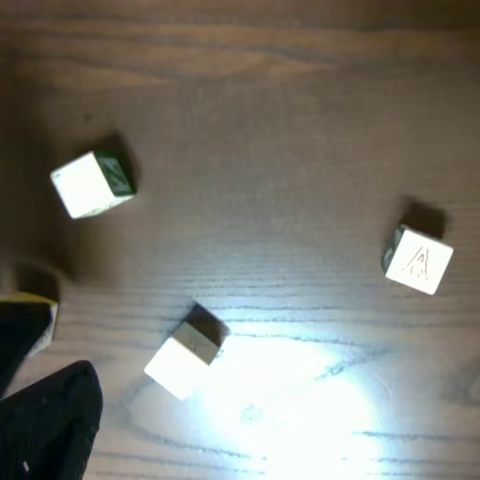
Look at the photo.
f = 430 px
Question: Could a parallel gripper set to 46 mm close around the pale block at (178, 368)? Yes or no?
Answer: yes

Question: i need the depth for the pale block at (178, 368)
Answer in a sentence.
Answer: The distance between the lens and the pale block at (178, 368) is 264 mm.

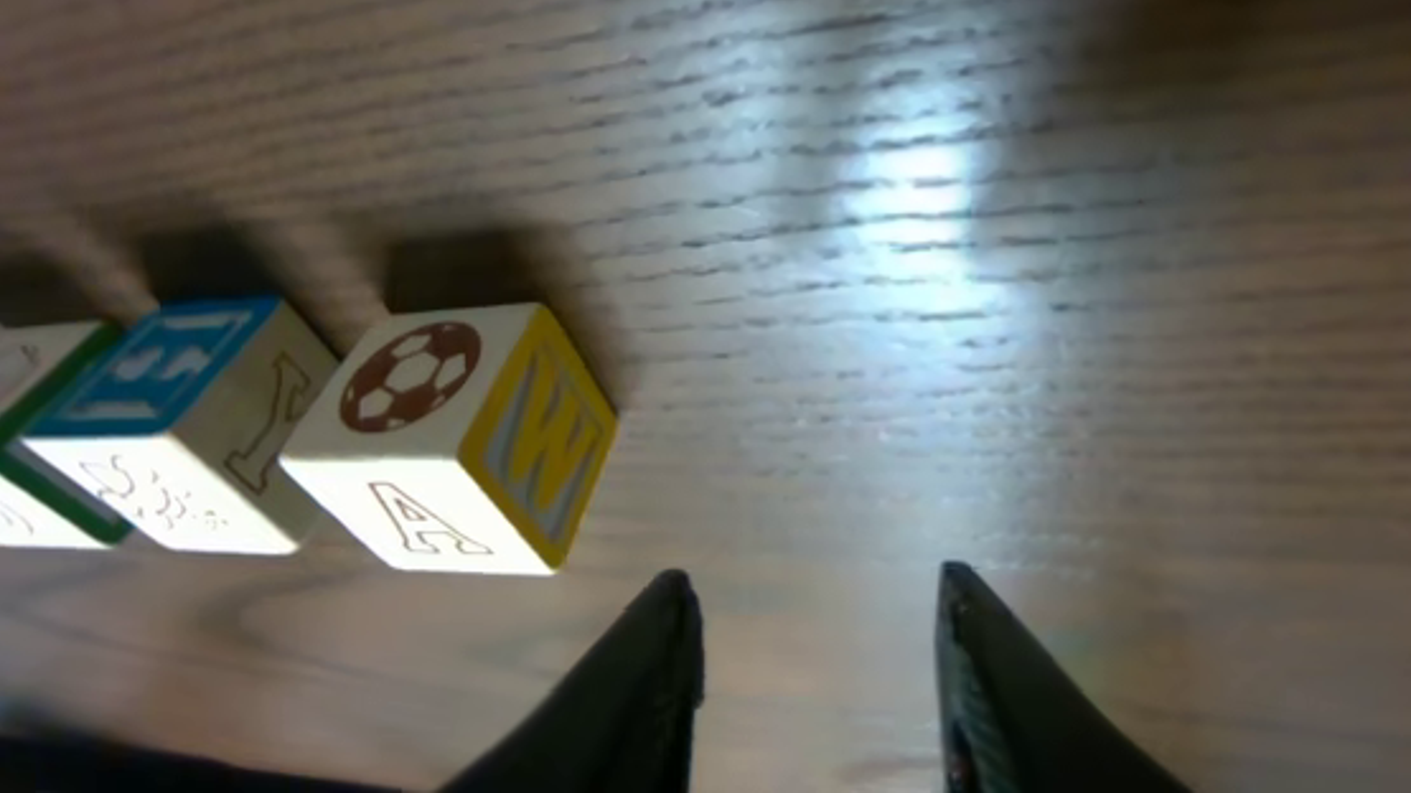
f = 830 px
Question: Could a parallel gripper set to 28 mm close around the block at (448, 446)? Yes or no?
Answer: no

Question: i need the depth for the block at (448, 446)
Answer in a sentence.
Answer: The distance between the lens and the block at (448, 446) is 104 mm.

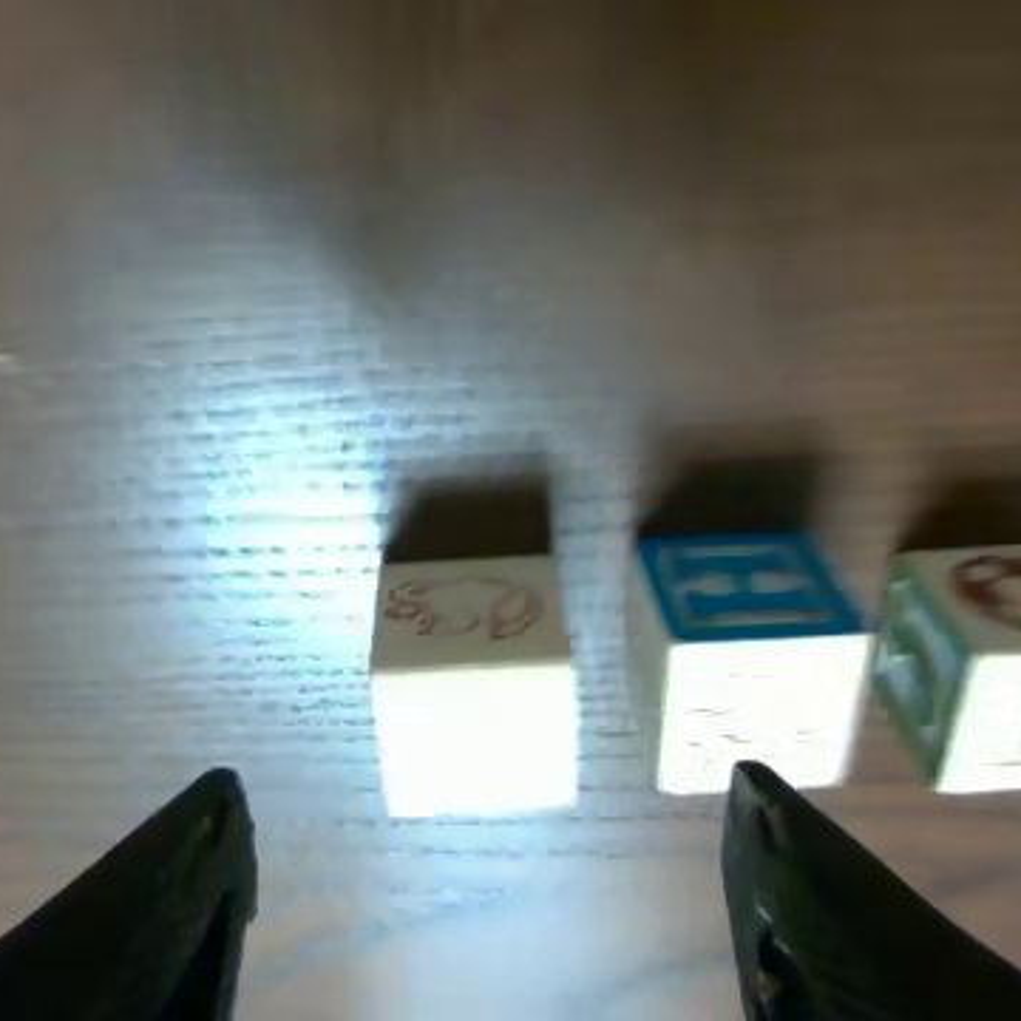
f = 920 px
Question: i need the depth for the blue-H block at (747, 585)
Answer in a sentence.
Answer: The distance between the lens and the blue-H block at (747, 585) is 149 mm.

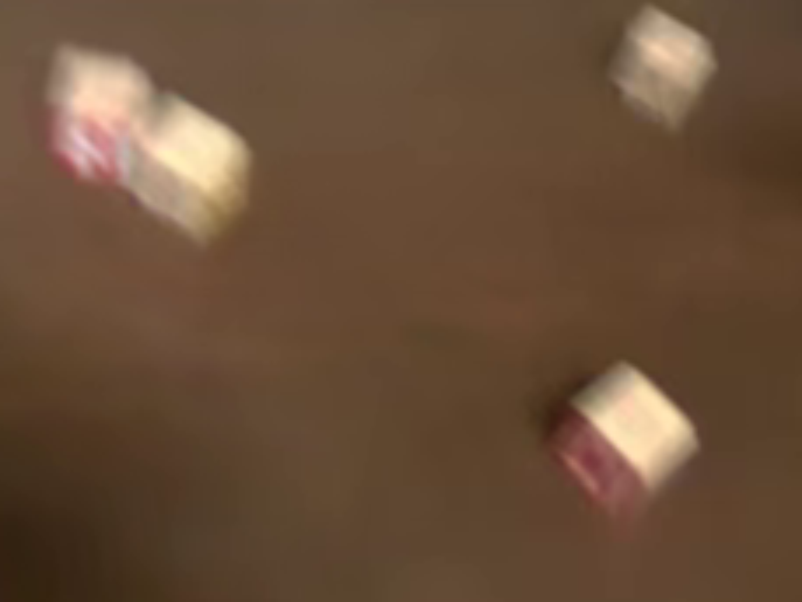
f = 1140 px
Question: i need the depth for the block at (625, 442)
Answer in a sentence.
Answer: The distance between the lens and the block at (625, 442) is 380 mm.

